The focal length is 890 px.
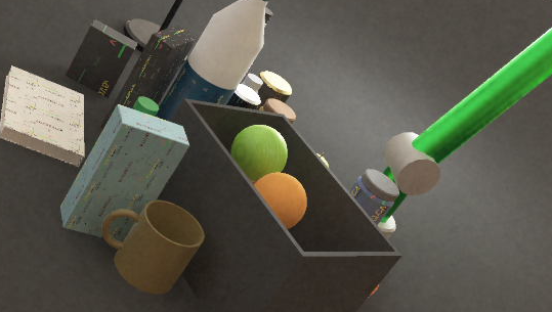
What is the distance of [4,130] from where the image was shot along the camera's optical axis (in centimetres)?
120.0

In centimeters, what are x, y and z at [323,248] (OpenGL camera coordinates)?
(6.7, -13.1, -126.8)

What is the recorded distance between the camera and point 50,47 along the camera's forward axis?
1495mm

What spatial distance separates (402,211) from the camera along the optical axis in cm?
175.4

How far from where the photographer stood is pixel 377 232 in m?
1.21

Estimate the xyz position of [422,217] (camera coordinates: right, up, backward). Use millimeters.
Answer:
(292, -123, -1783)

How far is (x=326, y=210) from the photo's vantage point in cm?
127.0

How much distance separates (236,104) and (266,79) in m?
0.16

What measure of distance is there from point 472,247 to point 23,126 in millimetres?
972

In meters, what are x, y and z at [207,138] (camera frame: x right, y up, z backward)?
(-0.090, 0.023, -1.167)

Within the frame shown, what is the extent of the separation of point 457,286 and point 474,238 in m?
0.25

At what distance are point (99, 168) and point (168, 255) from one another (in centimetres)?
13.6

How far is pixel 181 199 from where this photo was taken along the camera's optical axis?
1.19 m

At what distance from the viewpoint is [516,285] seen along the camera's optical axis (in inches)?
69.54

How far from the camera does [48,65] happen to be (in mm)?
1440

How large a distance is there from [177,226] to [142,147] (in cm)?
13.1

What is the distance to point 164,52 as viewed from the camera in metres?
1.31

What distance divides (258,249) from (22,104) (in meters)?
0.43
